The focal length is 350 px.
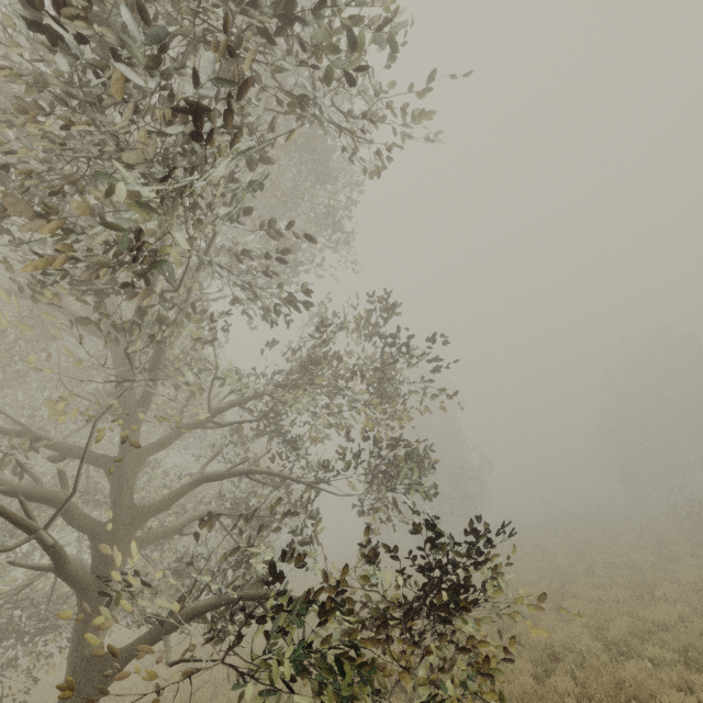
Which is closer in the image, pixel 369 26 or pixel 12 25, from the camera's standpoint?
pixel 12 25

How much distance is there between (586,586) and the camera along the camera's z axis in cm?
1277

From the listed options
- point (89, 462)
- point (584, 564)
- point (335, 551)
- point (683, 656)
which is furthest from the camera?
point (335, 551)

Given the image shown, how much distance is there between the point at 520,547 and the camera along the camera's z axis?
75.3 feet

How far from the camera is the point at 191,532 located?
7117mm

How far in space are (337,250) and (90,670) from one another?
9.81 metres

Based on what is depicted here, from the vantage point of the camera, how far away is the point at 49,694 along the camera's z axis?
1060 cm

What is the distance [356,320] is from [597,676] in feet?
27.6

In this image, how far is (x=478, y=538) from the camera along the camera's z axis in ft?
15.6

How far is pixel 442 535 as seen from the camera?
4449mm

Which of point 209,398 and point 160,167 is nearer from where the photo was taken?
point 160,167

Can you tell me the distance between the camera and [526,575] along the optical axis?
15.2m

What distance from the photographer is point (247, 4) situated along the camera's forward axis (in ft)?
8.73

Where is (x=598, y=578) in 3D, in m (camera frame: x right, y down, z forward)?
(9.55, 8.78, 13.61)

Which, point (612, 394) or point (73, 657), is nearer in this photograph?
point (73, 657)

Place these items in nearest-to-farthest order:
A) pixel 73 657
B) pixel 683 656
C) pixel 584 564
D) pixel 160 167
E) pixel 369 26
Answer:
1. pixel 160 167
2. pixel 369 26
3. pixel 73 657
4. pixel 683 656
5. pixel 584 564

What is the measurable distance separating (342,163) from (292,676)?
10310 mm

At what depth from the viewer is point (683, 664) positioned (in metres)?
7.29
